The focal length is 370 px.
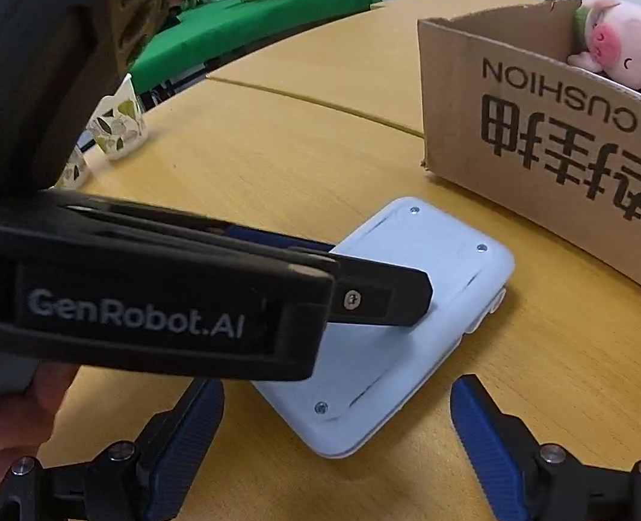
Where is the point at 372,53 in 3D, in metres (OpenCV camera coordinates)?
(0.056, -0.229, 0.357)

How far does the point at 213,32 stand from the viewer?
74.7 cm

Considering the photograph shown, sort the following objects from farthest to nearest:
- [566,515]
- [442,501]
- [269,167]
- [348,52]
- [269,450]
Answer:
1. [348,52]
2. [269,167]
3. [269,450]
4. [442,501]
5. [566,515]

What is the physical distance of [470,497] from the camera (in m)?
0.10

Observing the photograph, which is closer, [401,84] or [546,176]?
[546,176]

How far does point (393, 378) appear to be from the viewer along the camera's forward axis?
0.370 ft

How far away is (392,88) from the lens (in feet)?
0.94

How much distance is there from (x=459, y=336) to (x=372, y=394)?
0.04 m

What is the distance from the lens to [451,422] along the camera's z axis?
107 mm

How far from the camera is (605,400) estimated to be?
0.339 feet

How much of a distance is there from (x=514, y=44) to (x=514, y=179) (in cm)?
11.7

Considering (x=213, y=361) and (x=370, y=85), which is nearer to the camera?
(x=213, y=361)

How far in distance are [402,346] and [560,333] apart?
0.07 m

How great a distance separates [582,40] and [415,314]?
0.36 meters

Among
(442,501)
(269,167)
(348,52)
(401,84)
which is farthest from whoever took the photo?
(348,52)

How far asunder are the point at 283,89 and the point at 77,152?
0.22 m

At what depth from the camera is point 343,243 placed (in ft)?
0.49

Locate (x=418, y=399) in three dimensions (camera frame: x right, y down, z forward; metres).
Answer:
(0.036, 0.052, 0.127)

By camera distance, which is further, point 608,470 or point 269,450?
point 269,450

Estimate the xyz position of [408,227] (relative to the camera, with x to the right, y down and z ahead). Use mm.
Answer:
(37, -14, 150)

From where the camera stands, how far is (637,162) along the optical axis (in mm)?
96

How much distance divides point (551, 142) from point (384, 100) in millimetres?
175

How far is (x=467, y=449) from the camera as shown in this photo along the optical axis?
0.301 ft
